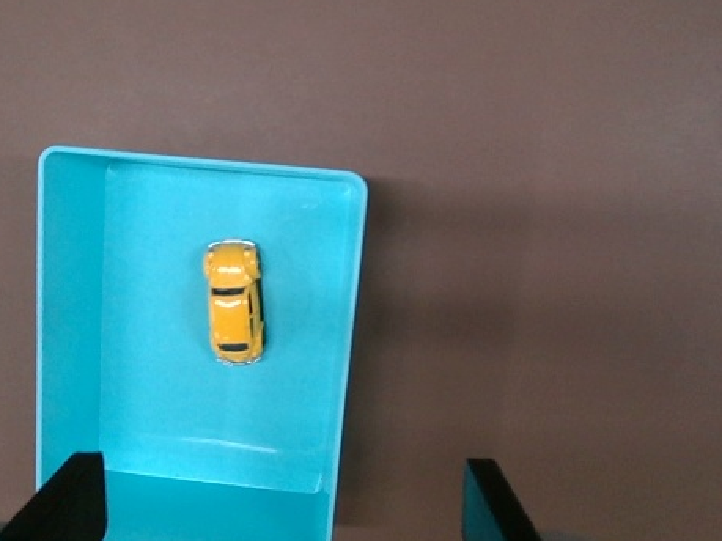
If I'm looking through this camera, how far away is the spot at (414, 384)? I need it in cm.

56.9

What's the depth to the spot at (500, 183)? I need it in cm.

53.9

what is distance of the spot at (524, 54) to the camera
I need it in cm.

52.1

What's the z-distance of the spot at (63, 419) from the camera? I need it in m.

0.507

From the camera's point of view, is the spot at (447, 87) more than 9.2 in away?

yes

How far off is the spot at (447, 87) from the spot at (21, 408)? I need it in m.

0.500

